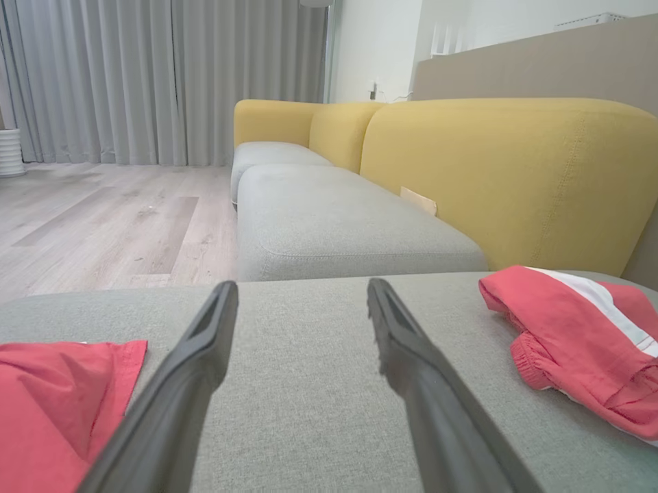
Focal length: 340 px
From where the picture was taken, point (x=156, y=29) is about three hundred centimetres away.
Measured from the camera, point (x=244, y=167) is one hundred seventy-four centimetres away.
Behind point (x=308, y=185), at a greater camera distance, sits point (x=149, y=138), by two hundred fourteen centimetres.
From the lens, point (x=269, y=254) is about sixty-nine centimetres away.
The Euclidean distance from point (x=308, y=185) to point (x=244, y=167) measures seventy-two centimetres.
